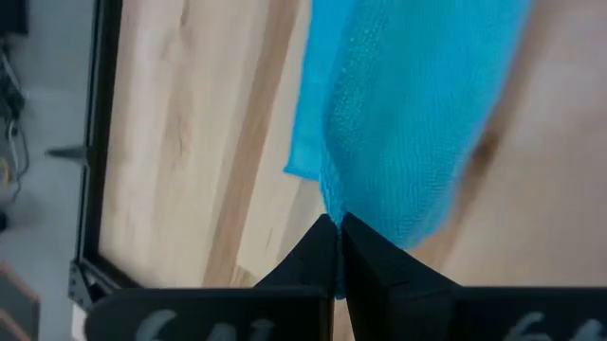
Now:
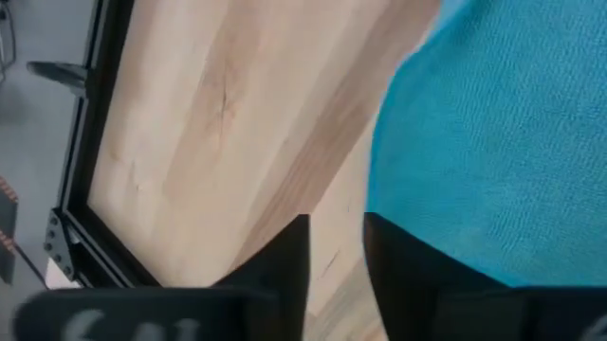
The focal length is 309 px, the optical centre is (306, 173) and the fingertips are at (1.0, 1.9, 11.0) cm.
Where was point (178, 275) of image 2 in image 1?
[172, 286]
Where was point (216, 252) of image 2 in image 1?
[194, 258]
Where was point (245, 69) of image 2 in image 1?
[189, 119]
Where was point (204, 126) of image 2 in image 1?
[171, 167]
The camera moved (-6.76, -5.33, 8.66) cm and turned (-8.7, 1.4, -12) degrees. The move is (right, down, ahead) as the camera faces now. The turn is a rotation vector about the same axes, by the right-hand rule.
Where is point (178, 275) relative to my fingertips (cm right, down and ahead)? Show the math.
Match in image 1: (172, 286)
Lens distortion: small
Corrected for the turn = (172, 286) rotated by (8.7, -1.4, 12) degrees = (153, 207)
Shift in y = 207 - 275 = -68 px
Pixels from centre = 207 - 173 = 34 px
Depth = (focal length * move down - pixels from centre * move ahead) / shift = (309 * (-5.33) - 34 * 8.66) / (-68) = (-1646.97 - 294.44) / (-68) = -1941.41 / (-68) = 28.6 cm
Right of the camera = (x - centre x) * depth / focal length = (178 - 306) * 28.6 / 309 = -11.8 cm
Down from the camera = (y - centre y) * depth / focal length = (275 - 173) * 28.6 / 309 = 9.4 cm
Offset = (right, down, depth) - fingertips = (-11.8, 9.4, 28.6) - (1.0, 1.9, 11.0) = (-12.8, 7.5, 17.6) cm
Would closing now pinch that exact spot? no
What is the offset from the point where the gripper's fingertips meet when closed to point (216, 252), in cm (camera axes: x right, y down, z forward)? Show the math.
Match in image 1: (194, 258)
Lens distortion: small
Corrected for the turn = (194, 258) rotated by (8.7, -1.4, 12) degrees = (178, 185)
Shift in y = 185 - 252 = -67 px
Pixels from centre = 185 - 173 = 12 px
Depth = (focal length * move down - pixels from centre * move ahead) / shift = (309 * (-5.33) - 12 * 8.66) / (-67) = (-1646.97 - 103.92) / (-67) = -1750.89 / (-67) = 26.1 cm
Right of the camera = (x - centre x) * depth / focal length = (216 - 306) * 26.1 / 309 = -7.6 cm
Down from the camera = (y - centre y) * depth / focal length = (252 - 173) * 26.1 / 309 = 6.7 cm
Offset = (right, down, depth) - fingertips = (-7.6, 6.7, 26.1) - (1.0, 1.9, 11.0) = (-8.6, 4.8, 15.1) cm
Would closing now pinch that exact spot? no
